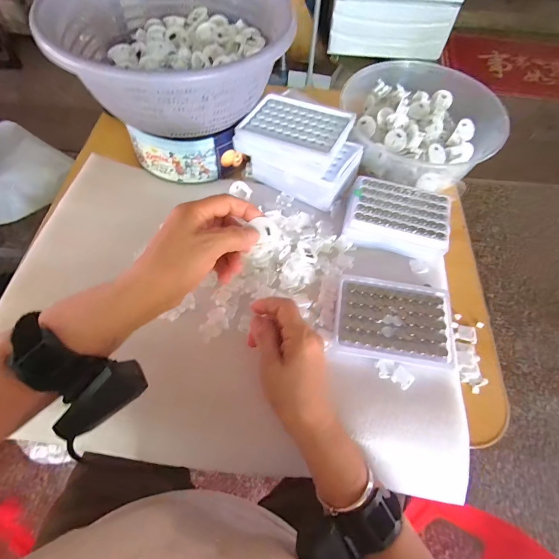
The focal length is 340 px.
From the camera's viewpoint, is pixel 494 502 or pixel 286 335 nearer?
pixel 286 335

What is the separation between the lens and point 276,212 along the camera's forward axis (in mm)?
450

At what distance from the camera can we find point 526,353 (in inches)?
45.84

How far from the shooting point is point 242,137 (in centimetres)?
44.0

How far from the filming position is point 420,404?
353 millimetres

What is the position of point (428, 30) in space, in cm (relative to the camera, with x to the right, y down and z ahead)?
(74.2, -123.6, 166.8)

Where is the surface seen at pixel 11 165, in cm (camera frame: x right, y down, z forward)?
(-101.5, -43.0, 126.9)

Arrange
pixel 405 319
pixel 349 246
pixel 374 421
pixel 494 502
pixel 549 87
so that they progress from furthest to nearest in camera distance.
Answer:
1. pixel 549 87
2. pixel 494 502
3. pixel 349 246
4. pixel 405 319
5. pixel 374 421

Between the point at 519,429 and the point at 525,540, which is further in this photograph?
the point at 519,429

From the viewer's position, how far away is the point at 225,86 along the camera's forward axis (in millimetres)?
379

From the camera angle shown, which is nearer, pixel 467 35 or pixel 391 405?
pixel 391 405

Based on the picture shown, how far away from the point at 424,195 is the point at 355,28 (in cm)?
172.3

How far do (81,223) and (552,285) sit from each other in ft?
5.203

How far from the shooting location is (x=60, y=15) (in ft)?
1.354

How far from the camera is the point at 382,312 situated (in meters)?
0.386

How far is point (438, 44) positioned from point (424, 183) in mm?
1687

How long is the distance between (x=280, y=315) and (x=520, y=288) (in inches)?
52.72

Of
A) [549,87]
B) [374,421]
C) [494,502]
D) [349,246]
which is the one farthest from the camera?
[549,87]

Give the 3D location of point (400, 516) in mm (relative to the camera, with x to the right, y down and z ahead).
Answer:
(105, 205, 291)

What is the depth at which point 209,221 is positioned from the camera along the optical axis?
0.303 m

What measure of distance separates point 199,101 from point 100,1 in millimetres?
231

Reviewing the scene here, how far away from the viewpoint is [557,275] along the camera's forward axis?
1.330m

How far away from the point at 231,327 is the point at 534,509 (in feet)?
3.643
